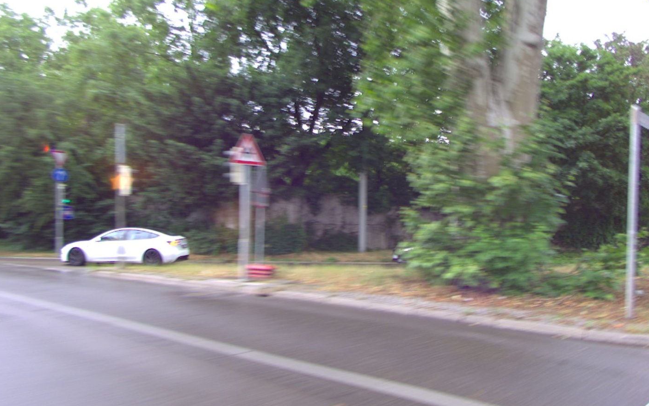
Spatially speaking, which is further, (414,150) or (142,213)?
(142,213)

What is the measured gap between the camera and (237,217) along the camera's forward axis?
2086 cm

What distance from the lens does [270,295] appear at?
9690 mm

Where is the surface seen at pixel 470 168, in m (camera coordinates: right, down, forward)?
(2.91, -0.65, 9.23)

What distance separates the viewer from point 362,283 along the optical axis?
10.1m

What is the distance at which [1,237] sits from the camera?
1087 inches

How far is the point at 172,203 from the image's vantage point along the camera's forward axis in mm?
20963

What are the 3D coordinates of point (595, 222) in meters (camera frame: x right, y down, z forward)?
(14.34, 1.03, 24.51)

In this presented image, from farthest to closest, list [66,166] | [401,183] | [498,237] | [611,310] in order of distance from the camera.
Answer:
1. [401,183]
2. [66,166]
3. [498,237]
4. [611,310]

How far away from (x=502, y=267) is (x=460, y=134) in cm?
256

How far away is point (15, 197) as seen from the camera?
2229 cm

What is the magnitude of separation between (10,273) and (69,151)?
1086 cm

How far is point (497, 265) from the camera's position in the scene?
870cm

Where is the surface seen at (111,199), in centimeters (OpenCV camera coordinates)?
(-1074, -18, 2307)

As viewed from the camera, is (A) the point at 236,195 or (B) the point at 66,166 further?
(B) the point at 66,166

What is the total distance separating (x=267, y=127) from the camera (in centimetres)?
2070

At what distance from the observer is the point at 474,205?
893 centimetres

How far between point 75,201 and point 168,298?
17.7 m

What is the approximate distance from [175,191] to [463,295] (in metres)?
16.5

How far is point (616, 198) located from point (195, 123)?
2091 cm

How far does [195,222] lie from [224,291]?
630 inches

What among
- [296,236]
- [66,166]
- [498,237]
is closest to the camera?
[498,237]

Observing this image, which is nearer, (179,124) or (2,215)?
(179,124)
